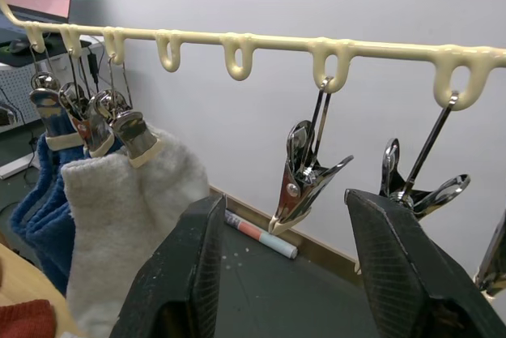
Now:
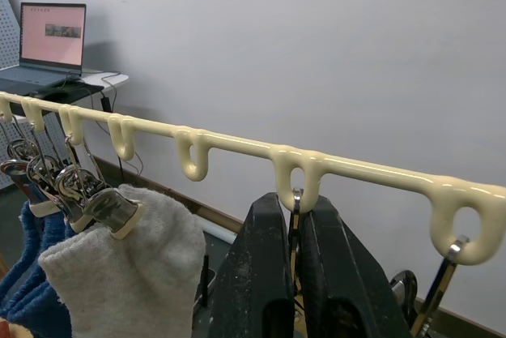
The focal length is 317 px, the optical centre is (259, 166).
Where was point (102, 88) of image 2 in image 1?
[89, 44]
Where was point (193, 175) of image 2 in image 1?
moved
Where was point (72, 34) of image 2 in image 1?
out of view
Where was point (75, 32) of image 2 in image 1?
out of view
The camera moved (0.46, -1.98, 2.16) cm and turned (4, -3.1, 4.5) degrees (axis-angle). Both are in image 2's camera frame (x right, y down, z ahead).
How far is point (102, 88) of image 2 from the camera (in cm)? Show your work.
Match in image 1: (89, 44)
Lens distortion: small
Without the rotation = (89, 44) rotated by (-4, 3.1, -4.5) degrees = (106, 84)
Disparity in x = 106 - 102 = 4 px, too small to triangulate
Depth by eye ~ 94.3 cm
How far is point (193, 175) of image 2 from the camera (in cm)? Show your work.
Match in image 1: it moved, so can't triangulate
Depth by eye ~ 10.5 cm
